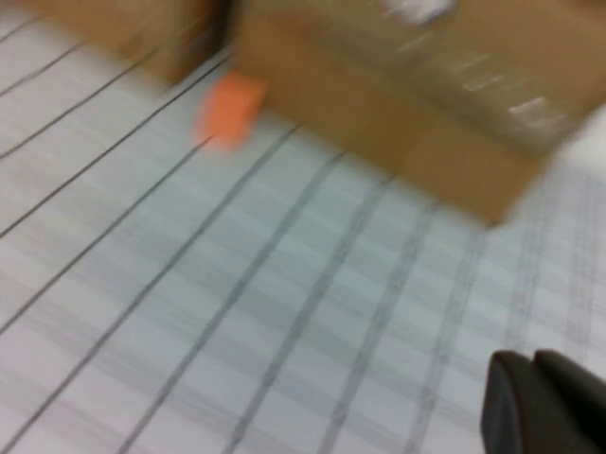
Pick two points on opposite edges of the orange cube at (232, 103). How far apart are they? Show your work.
True size: about 6.3 cm
Edge pixels: (214, 144), (246, 75)
Apparent size = sqrt((246 - 214)^2 + (144 - 75)^2) = 76 px
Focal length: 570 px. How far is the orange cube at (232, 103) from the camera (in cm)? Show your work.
Depth = focal length * true size / apparent size = 570 * 6.3 / 76 = 47.2 cm
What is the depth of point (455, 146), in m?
0.452
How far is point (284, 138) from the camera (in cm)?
50.7
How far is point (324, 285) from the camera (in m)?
0.409
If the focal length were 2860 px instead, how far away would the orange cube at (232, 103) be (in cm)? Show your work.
Depth = focal length * true size / apparent size = 2860 * 6.3 / 76 = 237.1 cm
